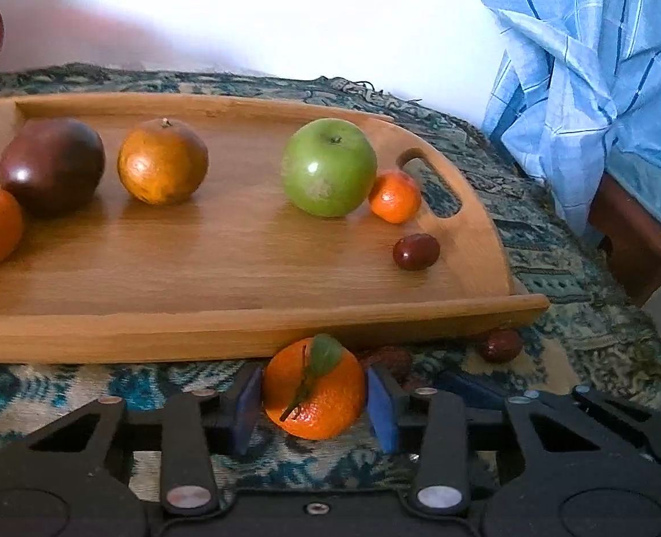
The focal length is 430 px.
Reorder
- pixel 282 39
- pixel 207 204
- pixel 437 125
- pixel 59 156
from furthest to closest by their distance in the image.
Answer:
pixel 282 39 → pixel 437 125 → pixel 207 204 → pixel 59 156

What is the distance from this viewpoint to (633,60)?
59.8 cm

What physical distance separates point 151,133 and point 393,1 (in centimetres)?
53.8

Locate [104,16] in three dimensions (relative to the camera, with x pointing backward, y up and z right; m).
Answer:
(-0.473, 0.364, -0.322)

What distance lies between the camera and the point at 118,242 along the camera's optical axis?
0.208 m

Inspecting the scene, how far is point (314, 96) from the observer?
506mm

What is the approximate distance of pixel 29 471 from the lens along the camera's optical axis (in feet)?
0.182

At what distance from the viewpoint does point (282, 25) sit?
0.565 meters

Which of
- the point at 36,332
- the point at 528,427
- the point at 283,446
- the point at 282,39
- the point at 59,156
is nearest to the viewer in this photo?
the point at 528,427

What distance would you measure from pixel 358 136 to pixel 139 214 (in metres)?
0.136

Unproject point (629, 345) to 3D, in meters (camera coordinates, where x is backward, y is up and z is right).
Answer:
(-0.288, -0.063, 0.250)

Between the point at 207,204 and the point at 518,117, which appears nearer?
the point at 207,204

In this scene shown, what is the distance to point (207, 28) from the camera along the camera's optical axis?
0.538 metres

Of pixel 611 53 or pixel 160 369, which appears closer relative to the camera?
pixel 160 369

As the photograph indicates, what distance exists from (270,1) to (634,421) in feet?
2.107

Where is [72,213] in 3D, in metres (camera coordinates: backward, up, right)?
(-0.213, 0.032, -0.148)

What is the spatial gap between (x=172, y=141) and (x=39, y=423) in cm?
15.7

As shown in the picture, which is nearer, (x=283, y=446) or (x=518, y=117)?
(x=283, y=446)

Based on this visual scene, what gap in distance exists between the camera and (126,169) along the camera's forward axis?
0.693ft

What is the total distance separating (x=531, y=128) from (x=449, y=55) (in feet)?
0.621

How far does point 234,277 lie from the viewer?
0.700 ft

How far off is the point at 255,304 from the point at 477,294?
130 millimetres

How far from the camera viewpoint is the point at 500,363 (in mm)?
224
